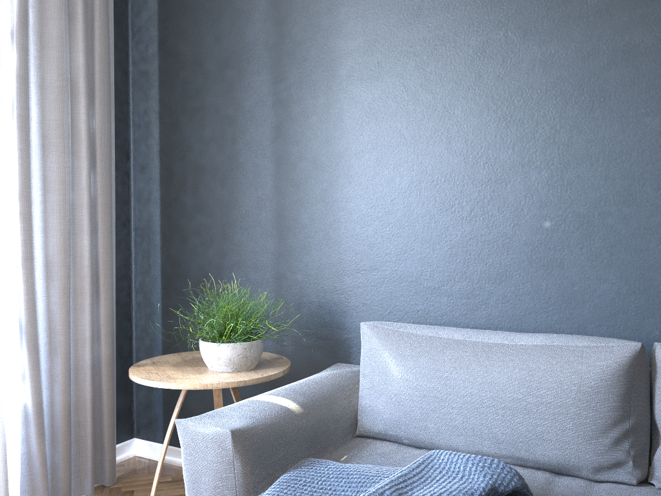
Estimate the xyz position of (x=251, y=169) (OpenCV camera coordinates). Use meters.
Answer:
(-0.35, -0.38, 2.51)

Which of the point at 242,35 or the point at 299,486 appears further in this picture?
the point at 242,35

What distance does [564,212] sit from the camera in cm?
191

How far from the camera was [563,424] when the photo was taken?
5.12 ft

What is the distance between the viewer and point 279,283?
246 centimetres

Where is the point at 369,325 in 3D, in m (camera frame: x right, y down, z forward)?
(0.13, 0.23, 1.92)

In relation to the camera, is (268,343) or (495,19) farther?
(268,343)

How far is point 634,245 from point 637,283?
12 cm

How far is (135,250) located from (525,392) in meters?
2.02

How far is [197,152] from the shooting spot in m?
2.66

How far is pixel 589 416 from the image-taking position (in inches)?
60.8

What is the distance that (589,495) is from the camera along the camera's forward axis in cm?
148

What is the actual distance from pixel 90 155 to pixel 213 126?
55 cm

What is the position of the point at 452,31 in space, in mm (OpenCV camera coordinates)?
(443, -817, 2072)

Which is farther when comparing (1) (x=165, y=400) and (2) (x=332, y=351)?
(1) (x=165, y=400)

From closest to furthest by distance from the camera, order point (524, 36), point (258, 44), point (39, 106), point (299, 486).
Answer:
point (299, 486)
point (524, 36)
point (39, 106)
point (258, 44)

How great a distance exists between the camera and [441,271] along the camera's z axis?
2.11m

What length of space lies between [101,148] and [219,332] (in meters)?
1.02

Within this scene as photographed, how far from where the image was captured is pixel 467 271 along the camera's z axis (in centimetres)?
207

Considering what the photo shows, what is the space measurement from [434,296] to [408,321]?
0.46ft

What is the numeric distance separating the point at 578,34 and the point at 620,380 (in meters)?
1.11

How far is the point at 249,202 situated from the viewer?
2.52m

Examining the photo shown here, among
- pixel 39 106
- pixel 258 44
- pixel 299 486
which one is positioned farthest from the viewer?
pixel 258 44
